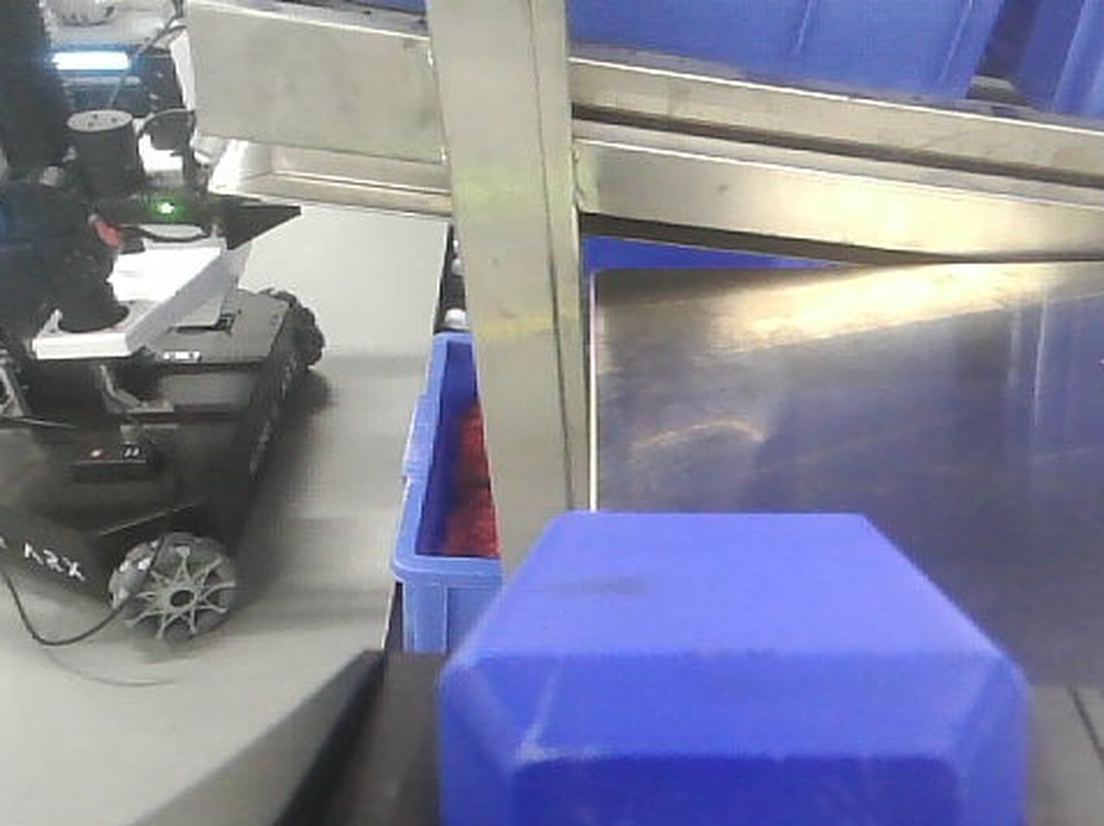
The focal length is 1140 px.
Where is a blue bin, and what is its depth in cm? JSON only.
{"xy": [732, 741], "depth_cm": 7.3}
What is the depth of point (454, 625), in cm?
90.0
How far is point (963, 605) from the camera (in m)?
0.43
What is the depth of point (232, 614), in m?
1.54
